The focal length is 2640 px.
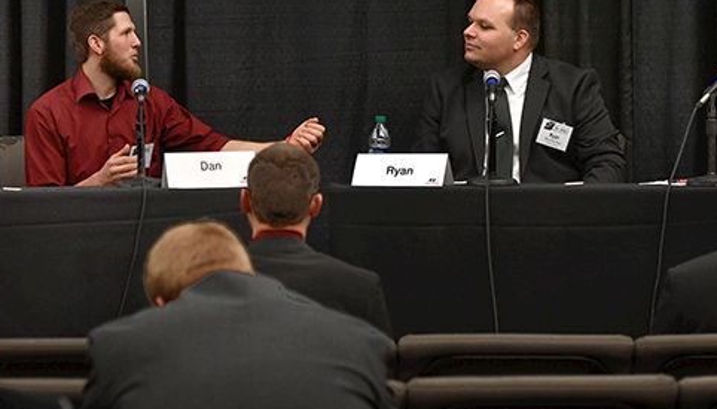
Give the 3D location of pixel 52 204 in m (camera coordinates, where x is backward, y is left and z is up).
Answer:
(-7.89, 0.92, 0.00)

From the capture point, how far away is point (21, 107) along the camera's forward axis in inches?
429

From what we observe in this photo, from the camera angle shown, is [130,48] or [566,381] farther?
[130,48]

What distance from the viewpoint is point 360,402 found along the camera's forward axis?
4.26m

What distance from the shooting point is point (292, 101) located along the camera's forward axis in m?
10.7

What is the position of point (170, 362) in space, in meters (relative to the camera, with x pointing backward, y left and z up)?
(-4.25, 0.30, -0.25)

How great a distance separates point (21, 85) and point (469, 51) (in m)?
2.05

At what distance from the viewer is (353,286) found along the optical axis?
19.7ft

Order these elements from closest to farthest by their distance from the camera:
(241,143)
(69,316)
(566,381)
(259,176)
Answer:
(566,381), (259,176), (69,316), (241,143)

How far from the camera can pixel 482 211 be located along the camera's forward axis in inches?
313

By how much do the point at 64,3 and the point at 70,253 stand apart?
3.24 meters

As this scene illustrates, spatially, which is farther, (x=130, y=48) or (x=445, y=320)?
(x=130, y=48)

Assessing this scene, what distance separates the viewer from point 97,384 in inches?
170

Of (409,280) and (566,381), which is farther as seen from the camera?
(409,280)

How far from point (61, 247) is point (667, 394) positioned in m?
3.98

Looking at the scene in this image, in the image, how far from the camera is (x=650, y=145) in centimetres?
1073

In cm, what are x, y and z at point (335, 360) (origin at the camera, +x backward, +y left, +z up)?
(-432, 4, -26)

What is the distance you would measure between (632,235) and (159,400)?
3987 mm

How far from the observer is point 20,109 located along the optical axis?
10903mm

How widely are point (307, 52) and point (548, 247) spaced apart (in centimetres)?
292

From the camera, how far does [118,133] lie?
960 centimetres

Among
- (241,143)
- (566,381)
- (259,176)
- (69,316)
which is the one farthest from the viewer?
(241,143)

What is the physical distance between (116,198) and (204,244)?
119 inches
